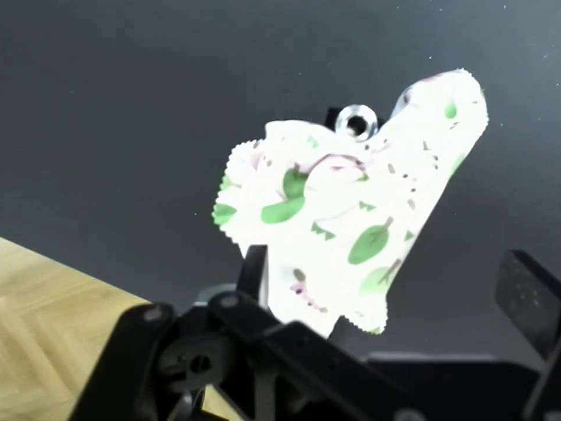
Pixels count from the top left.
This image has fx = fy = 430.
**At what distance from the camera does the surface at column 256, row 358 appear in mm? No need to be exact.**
95

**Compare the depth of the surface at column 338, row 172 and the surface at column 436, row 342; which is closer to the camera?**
surface at column 338, row 172

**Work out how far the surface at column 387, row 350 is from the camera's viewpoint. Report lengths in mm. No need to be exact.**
502

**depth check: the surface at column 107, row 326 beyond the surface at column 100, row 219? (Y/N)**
Y

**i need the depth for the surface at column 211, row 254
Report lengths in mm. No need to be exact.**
481

